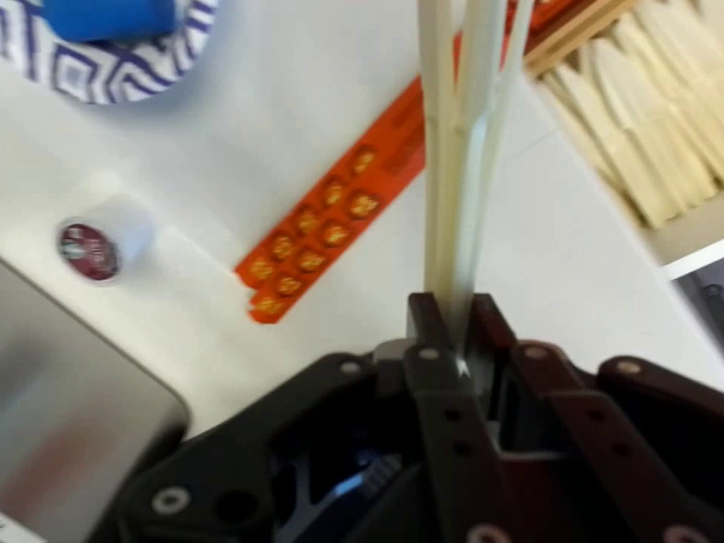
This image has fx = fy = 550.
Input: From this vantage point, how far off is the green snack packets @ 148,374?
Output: not found
Input: What distance separates pixel 693,373 from the camera?
Output: 35.0 centimeters
Input: I'd like the distance from the camera to pixel 13,414.
Output: 35.2 centimeters
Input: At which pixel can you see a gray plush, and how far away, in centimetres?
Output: no gray plush in this image
Input: Check whether the distance from the camera to the red packets @ 336,215 exceeds 60 centimeters. True or false?
Output: false
